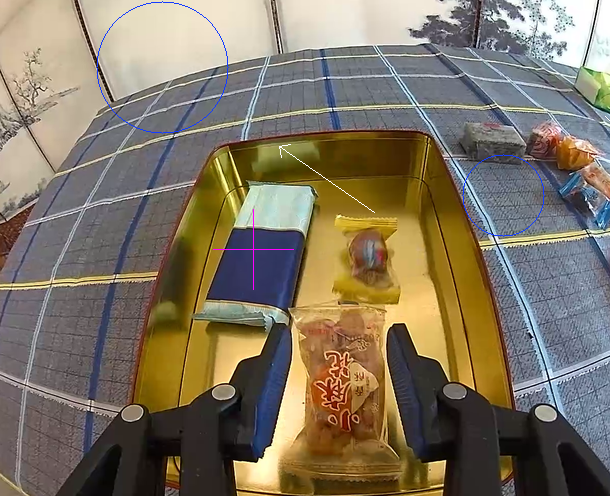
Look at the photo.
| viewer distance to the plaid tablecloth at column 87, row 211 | 30.9 centimeters |
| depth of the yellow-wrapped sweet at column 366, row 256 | 18.7 centimeters |
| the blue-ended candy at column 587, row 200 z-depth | 19.6 centimeters |
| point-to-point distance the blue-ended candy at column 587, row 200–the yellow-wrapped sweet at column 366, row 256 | 22.2 centimeters |
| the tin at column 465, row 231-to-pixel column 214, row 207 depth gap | 7.9 centimeters |
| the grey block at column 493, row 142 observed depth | 24.5 centimeters |
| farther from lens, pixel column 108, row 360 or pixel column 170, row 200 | pixel column 170, row 200 |
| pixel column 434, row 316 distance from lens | 18.0 centimeters |
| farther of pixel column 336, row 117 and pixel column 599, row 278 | pixel column 336, row 117 |
